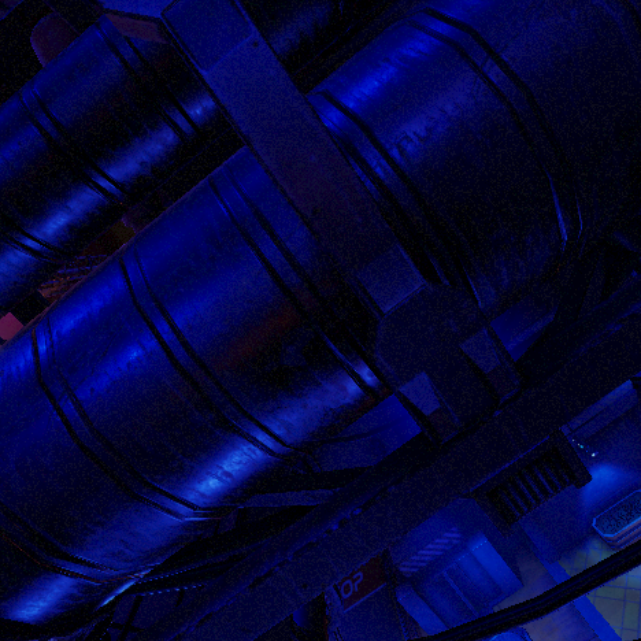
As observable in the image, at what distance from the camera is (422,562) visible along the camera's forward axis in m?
15.5

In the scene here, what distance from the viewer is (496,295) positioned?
181 cm

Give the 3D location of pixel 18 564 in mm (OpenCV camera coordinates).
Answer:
(-1216, 991, 1726)

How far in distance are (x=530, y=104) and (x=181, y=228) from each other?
1.34m

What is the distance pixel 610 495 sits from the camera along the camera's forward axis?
49.3 feet

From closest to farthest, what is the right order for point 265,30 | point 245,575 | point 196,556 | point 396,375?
point 396,375
point 245,575
point 265,30
point 196,556

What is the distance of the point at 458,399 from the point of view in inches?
56.9

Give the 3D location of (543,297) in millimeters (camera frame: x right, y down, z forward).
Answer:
(7557, -713, 14716)

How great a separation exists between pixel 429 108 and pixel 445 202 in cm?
32

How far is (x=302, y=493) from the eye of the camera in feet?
8.13

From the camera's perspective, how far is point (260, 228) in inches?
64.6

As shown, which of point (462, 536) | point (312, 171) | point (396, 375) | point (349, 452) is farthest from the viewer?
point (462, 536)

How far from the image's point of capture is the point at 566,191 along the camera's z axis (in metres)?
1.63

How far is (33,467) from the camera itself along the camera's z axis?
1.67 meters

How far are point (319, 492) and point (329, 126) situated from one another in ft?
5.89

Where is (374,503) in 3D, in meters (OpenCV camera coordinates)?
(0.19, 0.64, 1.47)

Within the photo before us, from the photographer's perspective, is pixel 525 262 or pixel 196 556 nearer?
pixel 525 262

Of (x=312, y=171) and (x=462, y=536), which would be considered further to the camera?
(x=462, y=536)

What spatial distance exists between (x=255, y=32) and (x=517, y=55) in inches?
36.5

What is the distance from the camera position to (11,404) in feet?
5.68

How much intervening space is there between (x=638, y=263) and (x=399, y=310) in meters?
2.03

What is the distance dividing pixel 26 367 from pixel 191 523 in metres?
0.95

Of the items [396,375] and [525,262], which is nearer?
[396,375]
